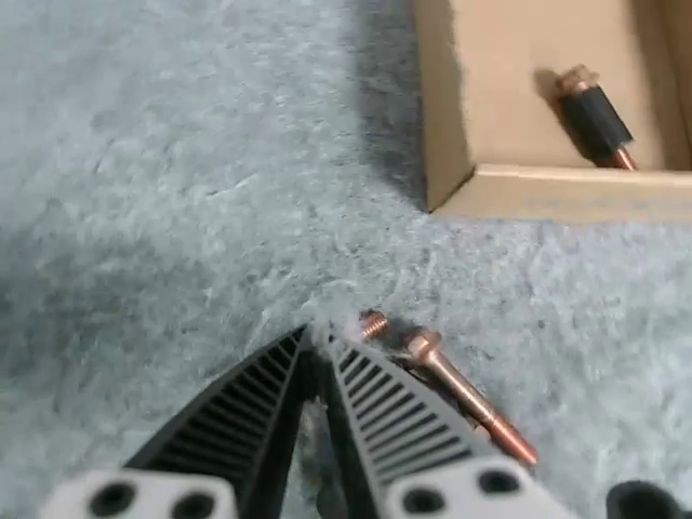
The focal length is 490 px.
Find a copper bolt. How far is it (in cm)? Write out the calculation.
Position in the image: (424, 343)
Edge pixels: (415, 334), (518, 459)
Size in the image = √((518 − 415)² + (459 − 334)²) = 162 px
Physical size ≈ 6.5 cm
Depth = focal length × physical size / size in the image = 490 × 6.5 / 162 = 19.7 cm
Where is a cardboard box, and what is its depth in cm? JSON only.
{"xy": [498, 143], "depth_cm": 23.8}
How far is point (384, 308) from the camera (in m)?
0.21
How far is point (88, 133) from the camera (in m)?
0.21
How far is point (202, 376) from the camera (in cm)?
19.1
